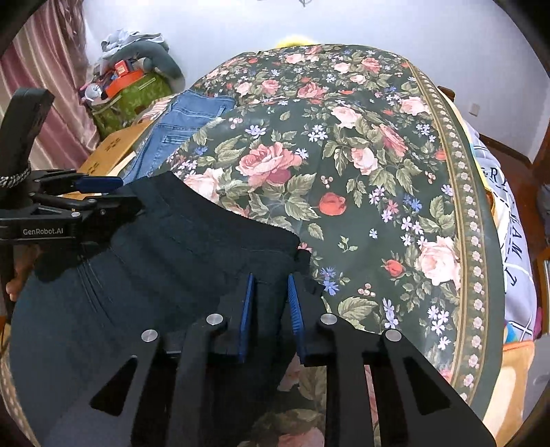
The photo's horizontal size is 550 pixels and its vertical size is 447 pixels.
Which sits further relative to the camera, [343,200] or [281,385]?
[343,200]

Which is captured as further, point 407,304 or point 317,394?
point 407,304

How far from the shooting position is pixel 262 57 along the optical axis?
49.0 cm

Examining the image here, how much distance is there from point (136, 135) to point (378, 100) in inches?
28.44

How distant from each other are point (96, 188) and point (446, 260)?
0.380m

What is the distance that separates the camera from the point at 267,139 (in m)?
0.226

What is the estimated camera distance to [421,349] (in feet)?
0.424

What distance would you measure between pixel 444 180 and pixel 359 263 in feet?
0.594

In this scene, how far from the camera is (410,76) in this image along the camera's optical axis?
0.937 ft

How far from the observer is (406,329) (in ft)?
0.465

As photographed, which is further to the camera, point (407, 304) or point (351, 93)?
point (351, 93)

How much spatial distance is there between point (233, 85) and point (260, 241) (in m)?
0.510

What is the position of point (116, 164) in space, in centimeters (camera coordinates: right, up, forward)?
(-47.7, 19.6, 50.8)

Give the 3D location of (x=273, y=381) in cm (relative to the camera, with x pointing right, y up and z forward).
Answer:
(0.1, -8.2, 9.2)

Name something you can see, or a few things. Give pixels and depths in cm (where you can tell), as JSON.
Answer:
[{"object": "pink curtain", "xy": [52, 69]}, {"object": "cardboard box", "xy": [113, 148], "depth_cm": 57.3}, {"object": "printed sheet", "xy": [509, 213]}, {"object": "floral cloth", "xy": [361, 155], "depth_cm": 22.0}]

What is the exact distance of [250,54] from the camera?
523mm

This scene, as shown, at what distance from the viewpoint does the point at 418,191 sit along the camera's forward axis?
206 mm

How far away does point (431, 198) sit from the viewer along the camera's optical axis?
20.1cm
